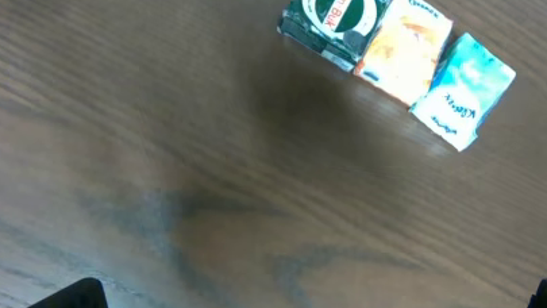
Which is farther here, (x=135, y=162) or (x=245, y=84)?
(x=245, y=84)

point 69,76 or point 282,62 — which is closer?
point 69,76

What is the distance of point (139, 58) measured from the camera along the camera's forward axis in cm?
29.3

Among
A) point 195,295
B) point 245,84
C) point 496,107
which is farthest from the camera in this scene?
point 496,107

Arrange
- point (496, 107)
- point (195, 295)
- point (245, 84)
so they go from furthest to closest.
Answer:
point (496, 107) > point (245, 84) > point (195, 295)

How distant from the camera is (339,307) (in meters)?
0.281

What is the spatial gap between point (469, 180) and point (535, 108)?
0.323 ft

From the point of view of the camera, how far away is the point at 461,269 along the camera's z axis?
0.999ft

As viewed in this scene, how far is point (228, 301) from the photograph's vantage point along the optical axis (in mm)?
268

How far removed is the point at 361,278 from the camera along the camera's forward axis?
28.8cm

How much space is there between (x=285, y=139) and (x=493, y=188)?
168 mm

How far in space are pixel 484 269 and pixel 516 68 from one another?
175 millimetres

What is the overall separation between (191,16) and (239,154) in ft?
0.334

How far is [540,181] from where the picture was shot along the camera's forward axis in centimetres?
33.7

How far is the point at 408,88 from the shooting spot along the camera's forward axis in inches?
11.95

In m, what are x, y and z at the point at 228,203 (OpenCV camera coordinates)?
(-0.027, 0.031, 0.282)

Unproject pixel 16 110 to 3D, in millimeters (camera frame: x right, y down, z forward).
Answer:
(-149, -26, 270)

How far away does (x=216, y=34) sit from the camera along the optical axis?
12.12 inches

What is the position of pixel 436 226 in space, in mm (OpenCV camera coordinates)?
(119, 52, 308)

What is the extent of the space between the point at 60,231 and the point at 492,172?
30.1 cm

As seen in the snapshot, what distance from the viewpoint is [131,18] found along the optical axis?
11.74 inches

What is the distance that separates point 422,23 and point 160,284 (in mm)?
248

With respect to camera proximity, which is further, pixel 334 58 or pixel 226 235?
pixel 334 58
